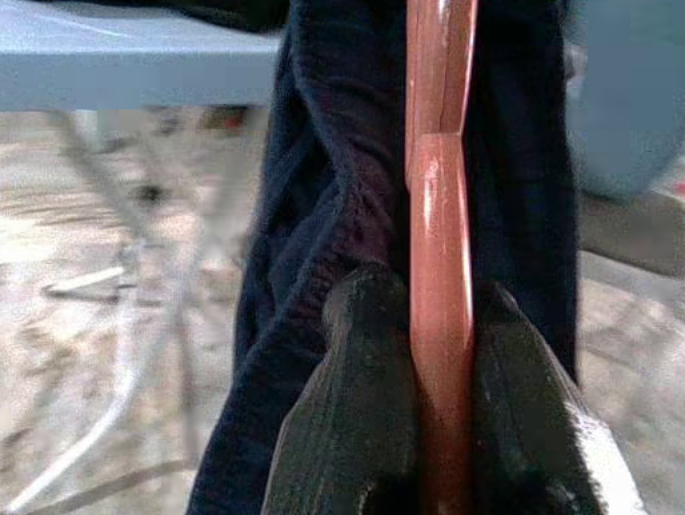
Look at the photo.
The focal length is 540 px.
Is the spot at pixel x=61, y=343 less than 0.5 meters out from the lens? Answer yes or no. No
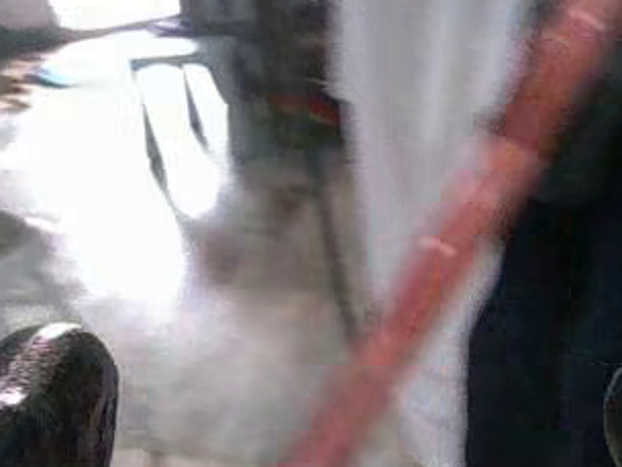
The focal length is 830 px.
Is the spot at pixel x=421, y=64 less than 0.3 meters out from the lens? Answer yes or no. No
